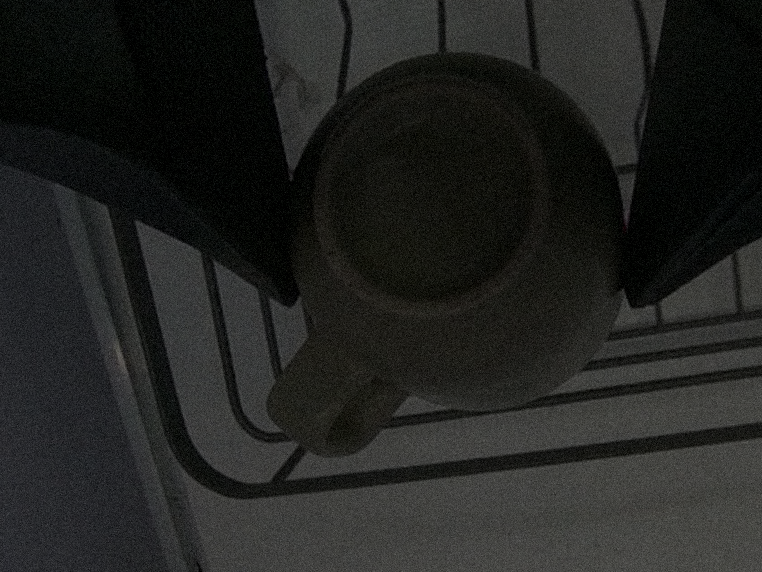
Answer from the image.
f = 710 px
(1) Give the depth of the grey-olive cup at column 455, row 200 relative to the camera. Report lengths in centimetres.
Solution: 11.3
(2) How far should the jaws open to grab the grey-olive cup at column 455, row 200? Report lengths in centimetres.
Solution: 5.8
